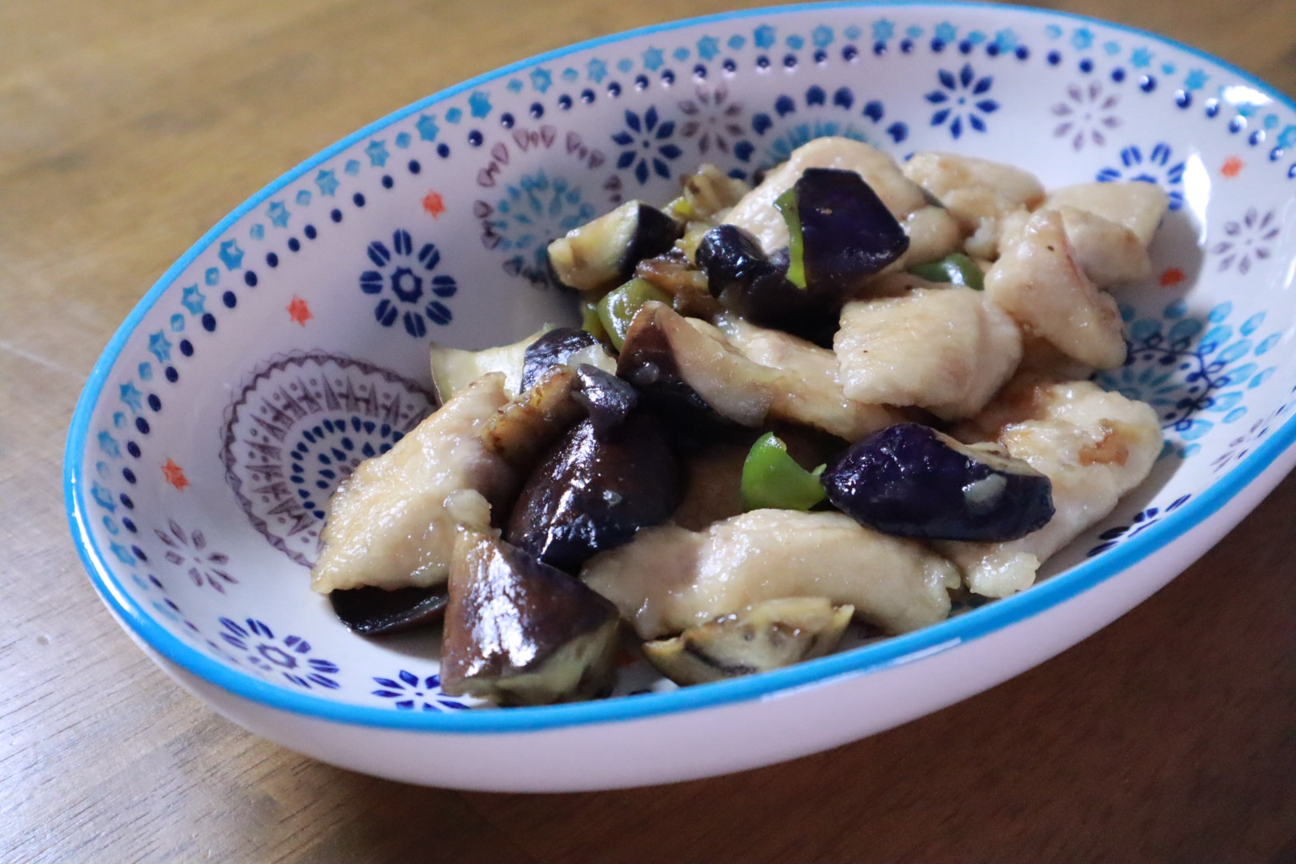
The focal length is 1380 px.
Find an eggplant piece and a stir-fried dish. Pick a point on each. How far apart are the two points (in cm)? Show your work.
Eggplant piece: at (938, 486), depth ≈ 22.5 cm
Stir-fried dish: at (765, 429), depth ≈ 25.4 cm
Gap in the image plane ≈ 2.7 cm
Depth gap = 25.4 − 22.5 = 2.9 cm
Total distance = √(gap in the image plane² + depth gap²) = √(2.7² + 2.9²) = 4.0 cm
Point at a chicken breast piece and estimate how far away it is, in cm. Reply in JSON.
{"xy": [773, 573], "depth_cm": 22.7}
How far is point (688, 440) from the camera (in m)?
0.256
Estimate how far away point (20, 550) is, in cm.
27.9
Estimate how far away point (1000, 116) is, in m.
0.334
